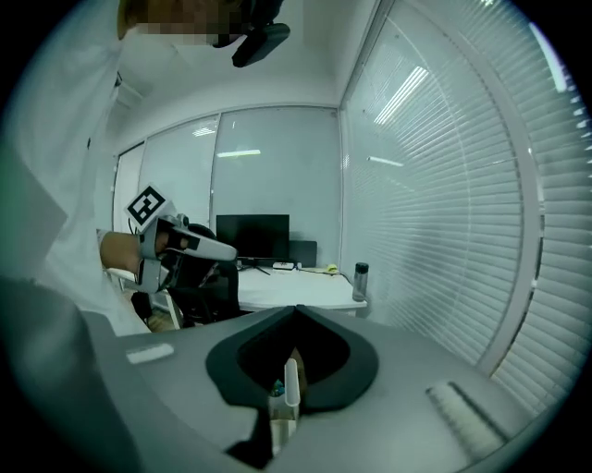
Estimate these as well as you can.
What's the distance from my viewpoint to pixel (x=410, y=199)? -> approx. 17.1 inches
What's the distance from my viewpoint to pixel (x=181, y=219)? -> approx. 8.5 inches
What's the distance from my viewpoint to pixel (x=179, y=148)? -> approx. 42.6 inches
